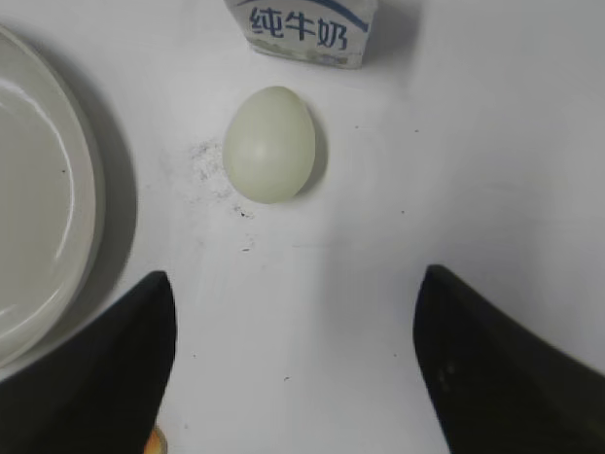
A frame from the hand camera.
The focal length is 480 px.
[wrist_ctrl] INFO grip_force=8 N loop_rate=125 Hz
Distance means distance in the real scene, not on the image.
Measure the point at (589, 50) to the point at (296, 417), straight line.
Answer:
24.0cm.
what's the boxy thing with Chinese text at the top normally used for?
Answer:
It's normally used to hold milk for drinking.
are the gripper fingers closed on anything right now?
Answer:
no, they're open and empty
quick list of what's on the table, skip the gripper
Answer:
egg, milk carton, plate or shallow dish, bit of something orange
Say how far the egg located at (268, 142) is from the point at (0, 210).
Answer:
16.8cm.
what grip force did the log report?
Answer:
The log reported a grip force of 8 N.
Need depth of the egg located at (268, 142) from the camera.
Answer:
22.0cm.
